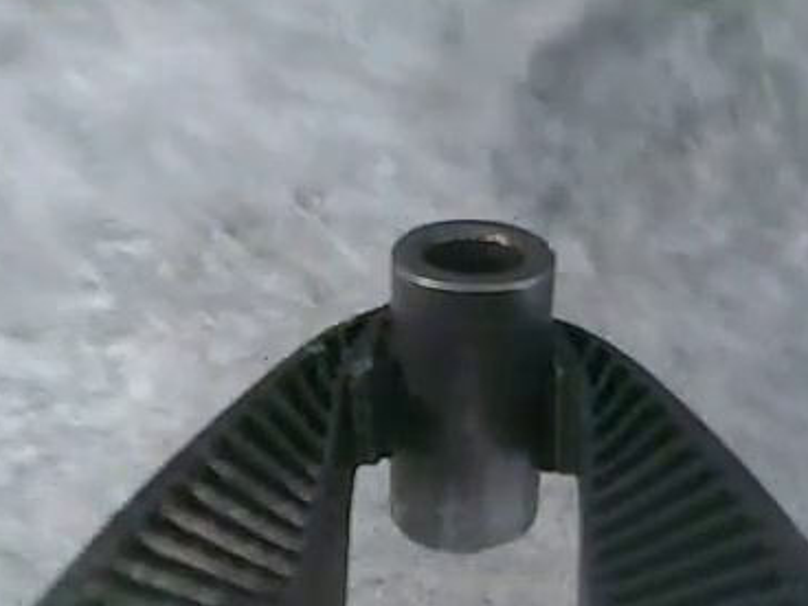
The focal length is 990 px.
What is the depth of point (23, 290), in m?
0.155
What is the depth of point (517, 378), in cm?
11.3
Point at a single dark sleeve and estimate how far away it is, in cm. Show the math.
Position in the image: (470, 372)
Endpoints: (470, 220), (470, 552)
Apparent span = 552 - 220 = 332 px
Physical span: about 3.9 cm
Distance = focal length * physical span / apparent span = 990 * 3.9 / 332 = 11.6 cm
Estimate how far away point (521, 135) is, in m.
0.151
